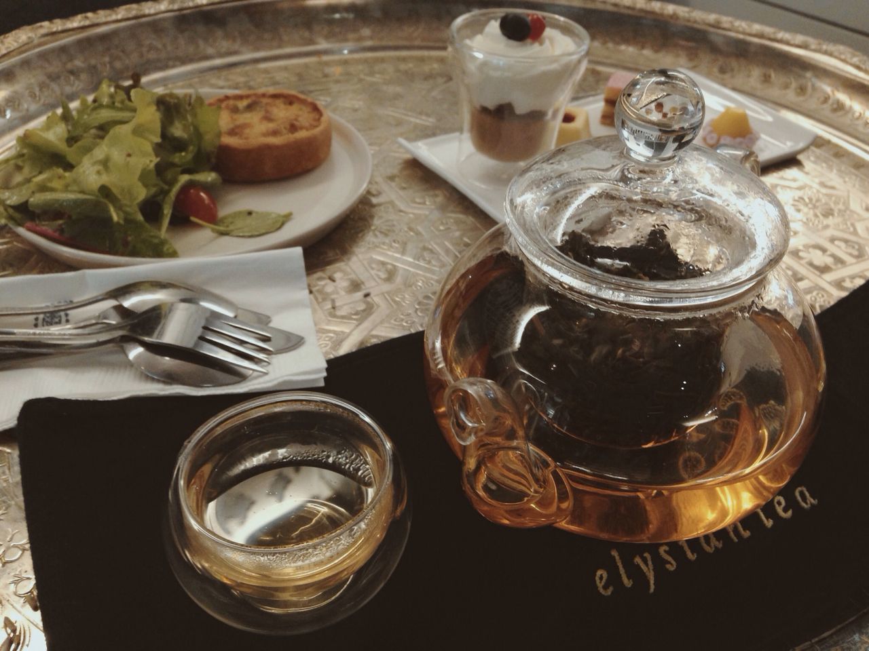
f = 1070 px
Does the teapot glass lid at (649, 205) surpass 10 centimeters in width?
a: Yes b: No
Answer: b: No
Quick check: width of the savory tart at (270, 135)?
a: 4 centimeters b: 3 centimeters c: 6 centimeters
Answer: c: 6 centimeters
Confirm or deny: the teapot glass handle at (503, 458) is wider than 5 centimeters.
a: No b: Yes
Answer: a: No
What's the actual width across the double-walled glass cup at (286, 513)?
a: 24 centimeters b: 11 centimeters c: 16 centimeters d: 8 centimeters
Answer: d: 8 centimeters
What's the camera's distance to the teapot glass handle at (503, 458)?
a: 20 centimeters b: 52 centimeters c: 12 centimeters d: 32 centimeters
Answer: d: 32 centimeters
